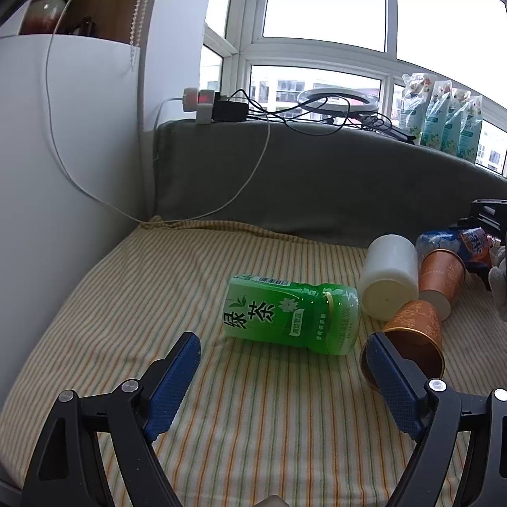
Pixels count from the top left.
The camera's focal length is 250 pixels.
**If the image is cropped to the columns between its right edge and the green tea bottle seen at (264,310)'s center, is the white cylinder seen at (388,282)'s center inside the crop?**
yes

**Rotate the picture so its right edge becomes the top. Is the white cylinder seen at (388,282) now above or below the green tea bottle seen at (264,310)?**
above

